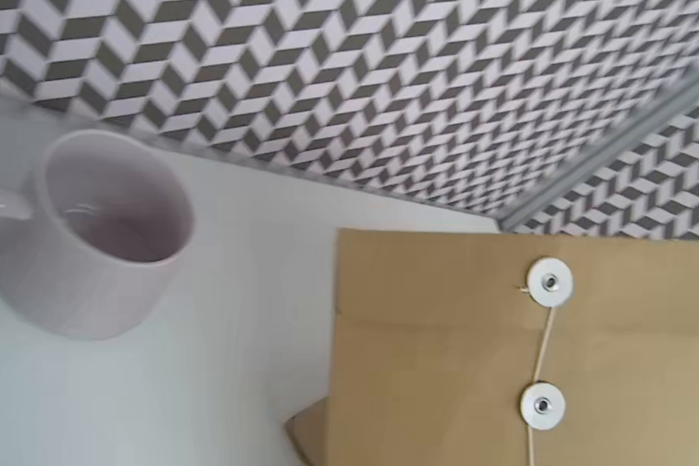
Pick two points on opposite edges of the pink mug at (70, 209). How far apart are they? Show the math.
Actual size ≈ 12.2 cm
Endpoints: (10, 303), (119, 135)
Size in pixels = √((119 - 10)² + (303 - 135)²) = 200 px
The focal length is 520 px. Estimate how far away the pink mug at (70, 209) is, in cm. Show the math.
Distance from the camera = focal length × actual size / size in pixels = 520 × 12.2 / 200 = 31.7 cm
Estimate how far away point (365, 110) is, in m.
0.555
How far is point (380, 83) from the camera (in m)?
0.527
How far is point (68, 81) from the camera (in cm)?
40.8
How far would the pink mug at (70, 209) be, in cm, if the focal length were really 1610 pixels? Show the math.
Distance from the camera = focal length × actual size / size in pixels = 1610 × 12.2 / 200 = 98.2 cm
